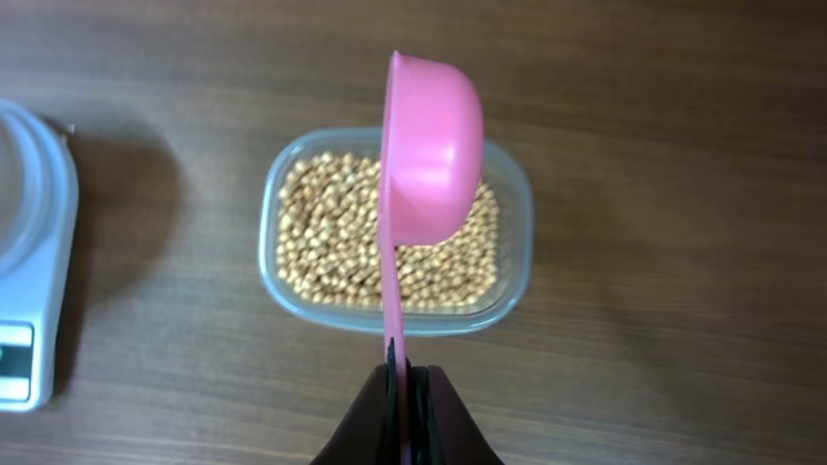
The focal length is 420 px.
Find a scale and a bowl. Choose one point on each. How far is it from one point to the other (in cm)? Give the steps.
Scale: at (39, 176), depth ≈ 28.5 cm
Bowl: at (340, 141), depth ≈ 25.5 cm
Gap in the image plane ≈ 21.3 cm
Depth gap = 28.5 - 25.5 = 3.0 cm
Total distance = √(gap in the image plane² + depth gap²) = √(21.3² + 3.0²) = 21.5 cm
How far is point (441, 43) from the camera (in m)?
0.338
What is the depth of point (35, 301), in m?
0.288
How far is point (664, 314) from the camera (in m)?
0.312
